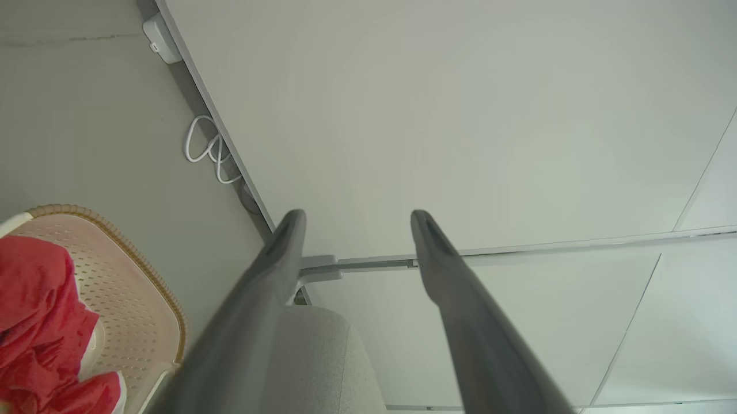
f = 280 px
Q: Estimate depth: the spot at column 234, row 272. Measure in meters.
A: Approx. 0.798 meters.
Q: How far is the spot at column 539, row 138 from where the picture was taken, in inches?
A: Approx. 26.1 inches.
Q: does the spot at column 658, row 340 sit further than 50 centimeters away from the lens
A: Yes.
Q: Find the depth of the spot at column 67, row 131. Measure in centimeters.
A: Approx. 43.0 centimeters.
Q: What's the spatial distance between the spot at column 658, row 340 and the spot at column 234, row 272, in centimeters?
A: Approx. 154.7 centimeters.
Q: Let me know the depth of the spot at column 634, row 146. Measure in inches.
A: Approx. 25.5 inches.
